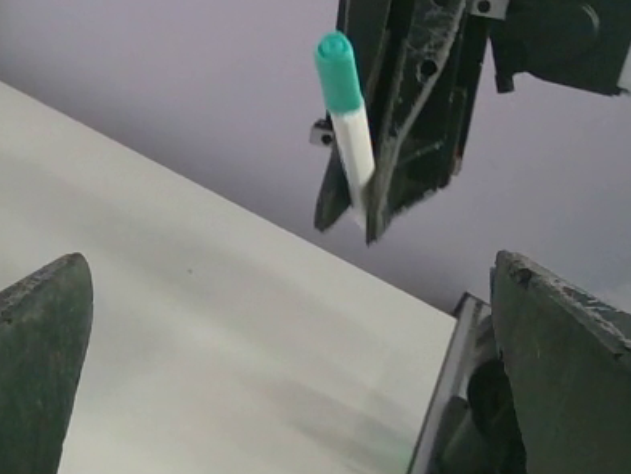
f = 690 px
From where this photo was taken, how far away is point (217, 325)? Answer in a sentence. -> Point (217, 325) sits 59.5 centimetres from the camera.
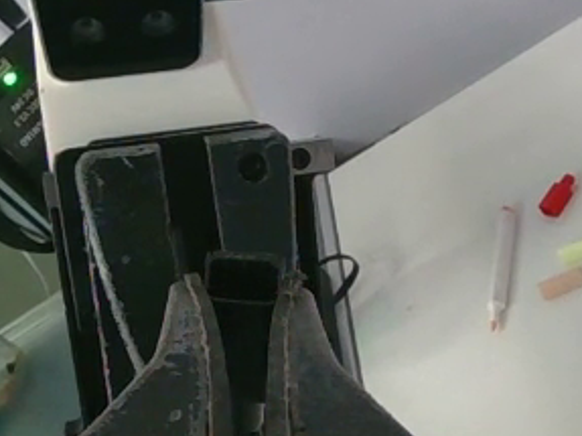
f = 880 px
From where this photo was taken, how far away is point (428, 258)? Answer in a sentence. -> Point (428, 258) sits 70.0 centimetres from the camera.
